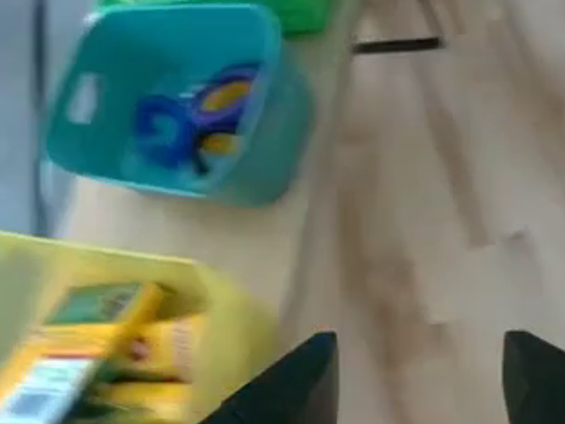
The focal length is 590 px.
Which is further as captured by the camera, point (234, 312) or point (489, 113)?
point (489, 113)

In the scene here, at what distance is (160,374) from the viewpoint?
276mm

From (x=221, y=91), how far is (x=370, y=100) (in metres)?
0.175

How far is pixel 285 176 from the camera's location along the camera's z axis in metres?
0.335

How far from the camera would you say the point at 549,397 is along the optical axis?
0.254 feet

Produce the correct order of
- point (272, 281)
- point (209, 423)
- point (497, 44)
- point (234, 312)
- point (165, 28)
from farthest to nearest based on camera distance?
point (497, 44) → point (165, 28) → point (272, 281) → point (234, 312) → point (209, 423)

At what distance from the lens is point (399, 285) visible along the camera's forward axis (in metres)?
0.438

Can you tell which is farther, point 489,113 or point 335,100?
point 489,113

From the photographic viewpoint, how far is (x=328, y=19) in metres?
0.368

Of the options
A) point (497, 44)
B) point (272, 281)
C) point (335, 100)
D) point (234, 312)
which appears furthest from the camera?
point (497, 44)

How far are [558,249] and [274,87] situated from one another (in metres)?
0.226

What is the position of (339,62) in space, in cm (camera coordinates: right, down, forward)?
(3.5, -8.9, 35.6)

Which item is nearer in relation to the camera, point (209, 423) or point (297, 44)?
point (209, 423)

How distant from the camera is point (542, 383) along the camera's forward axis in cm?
8.1

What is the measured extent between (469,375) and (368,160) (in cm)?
19.7

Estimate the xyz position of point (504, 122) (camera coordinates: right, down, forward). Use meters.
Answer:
(0.172, -0.070, 0.439)

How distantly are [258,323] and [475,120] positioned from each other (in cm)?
26.4

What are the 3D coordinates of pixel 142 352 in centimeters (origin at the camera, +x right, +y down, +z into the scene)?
(-6.5, 6.6, 28.4)

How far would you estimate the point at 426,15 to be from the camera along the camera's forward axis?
20.17 inches

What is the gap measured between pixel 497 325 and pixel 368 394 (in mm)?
107

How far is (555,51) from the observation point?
17.20 inches

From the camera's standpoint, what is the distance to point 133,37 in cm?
39.2

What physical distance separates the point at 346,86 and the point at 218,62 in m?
0.091
